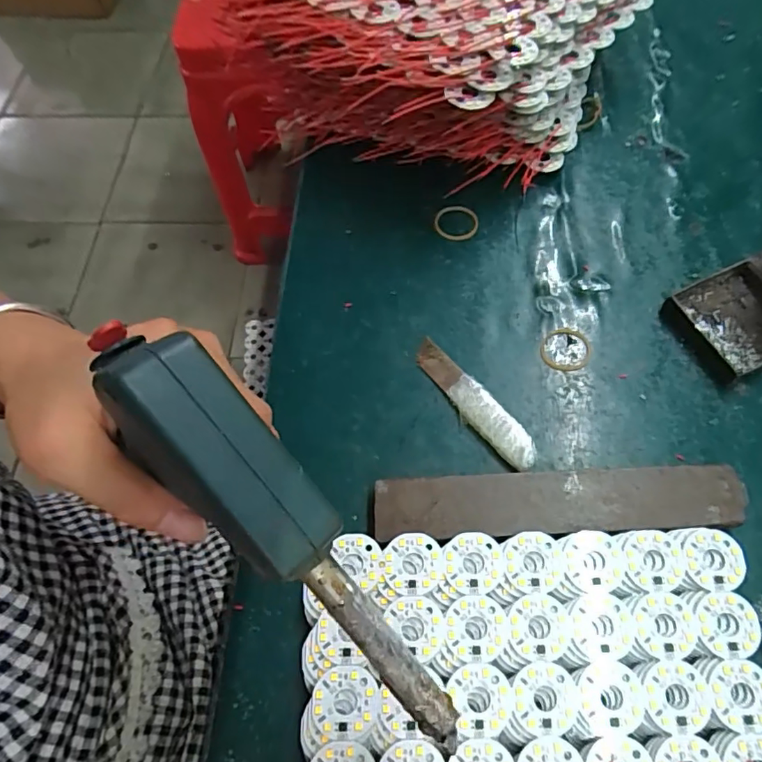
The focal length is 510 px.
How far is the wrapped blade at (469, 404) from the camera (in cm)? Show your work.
Endpoints: (419, 349), (534, 464)
Real span ~ 9.9 cm
Span in pixels = sqrt((534 - 419)**2 + (464 - 349)**2) = 163 px
Distance from the camera = focal length * real span / span in pixels = 510 * 9.9 / 163 = 31.0 cm
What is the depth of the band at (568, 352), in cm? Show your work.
Endpoints: (539, 350), (591, 350)
Real span ~ 3.4 cm
Span in pixels = 591 - 539 = 52 px
Distance from the camera = focal length * real span / span in pixels = 510 * 3.4 / 52 = 33.3 cm
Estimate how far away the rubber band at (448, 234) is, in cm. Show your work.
Endpoints: (432, 223), (479, 223)
Real span ~ 3.4 cm
Span in pixels = 479 - 432 = 47 px
Distance from the camera = focal length * real span / span in pixels = 510 * 3.4 / 47 = 36.9 cm
